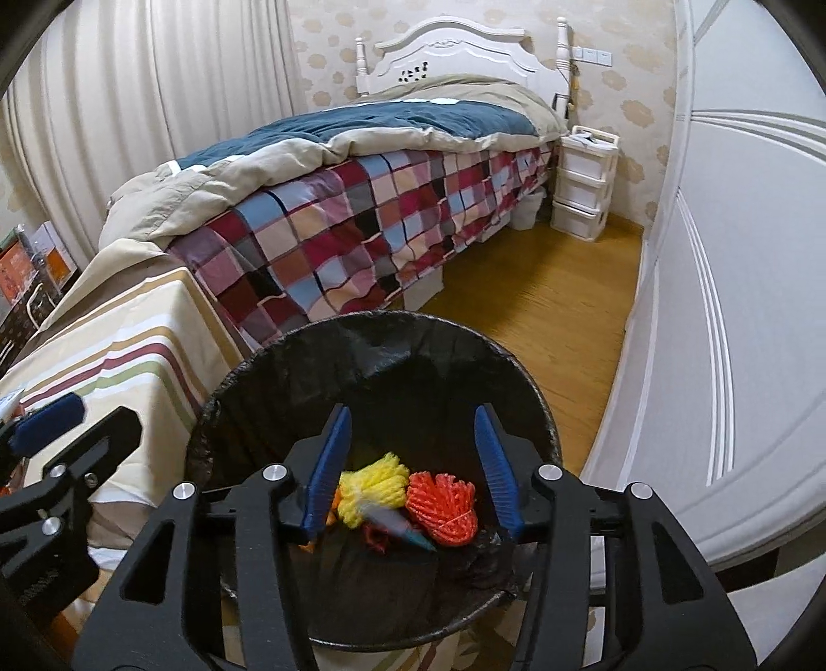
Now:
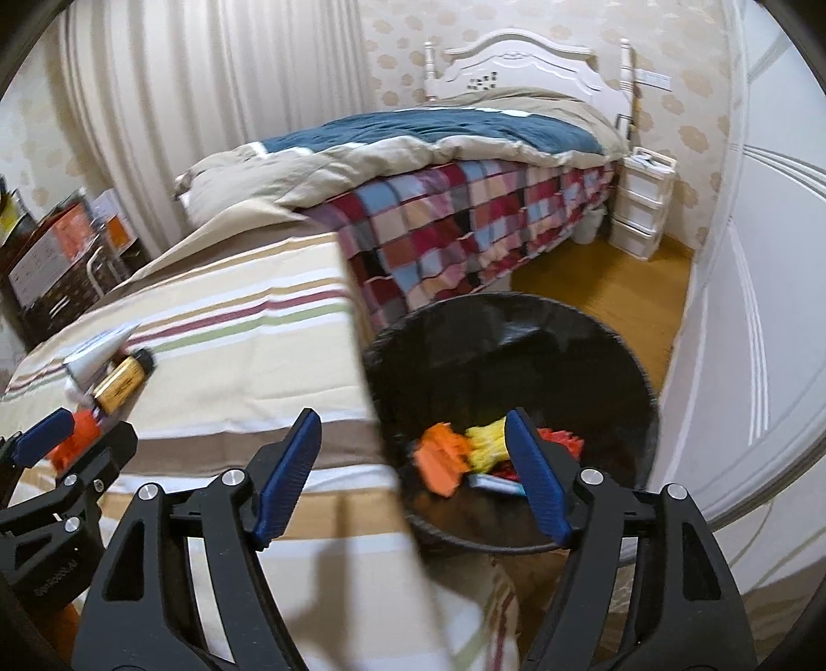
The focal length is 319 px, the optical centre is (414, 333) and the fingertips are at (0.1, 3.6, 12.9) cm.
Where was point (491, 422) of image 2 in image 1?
[363, 467]
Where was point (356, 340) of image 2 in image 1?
[164, 402]
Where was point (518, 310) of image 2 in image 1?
[389, 331]
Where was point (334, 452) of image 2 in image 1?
[117, 534]
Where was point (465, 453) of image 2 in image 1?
[335, 504]
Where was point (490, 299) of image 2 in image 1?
[353, 321]
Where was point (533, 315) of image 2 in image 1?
[406, 336]
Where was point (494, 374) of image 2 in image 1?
[372, 408]
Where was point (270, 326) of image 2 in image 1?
[101, 389]
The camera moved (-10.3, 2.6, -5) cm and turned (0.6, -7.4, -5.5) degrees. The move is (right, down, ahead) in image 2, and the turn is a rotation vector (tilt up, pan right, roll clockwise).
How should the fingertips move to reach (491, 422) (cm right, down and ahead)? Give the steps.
Same point in image 1: (363, 467)
Lens distortion: too large to triangulate
Estimated depth ≈ 34.5 cm
Right of the camera ≈ 8.8 cm
Down from the camera ≈ 10.2 cm
Offset = (right, down, depth) − fingertips = (8.8, 10.2, 34.5) − (0.1, 3.6, 12.9) = (8.7, 6.6, 21.6) cm
Would the fingertips close on that exact spot? no
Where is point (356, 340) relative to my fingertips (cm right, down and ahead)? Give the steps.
Same point in image 1: (164, 402)
Lens distortion: too large to triangulate
Estimated depth ≈ 21.0 cm
Right of the camera = (x − centre x) × depth / focal length = (356 − 414) × 21.0 / 319 = -3.8 cm
Down from the camera = (y − centre y) × depth / focal length = (340 − 333) × 21.0 / 319 = 0.5 cm
Offset = (right, down, depth) − fingertips = (-3.8, 0.5, 21.0) − (0.1, 3.6, 12.9) = (-3.9, -3.1, 8.1) cm
Would the fingertips close on that exact spot? no
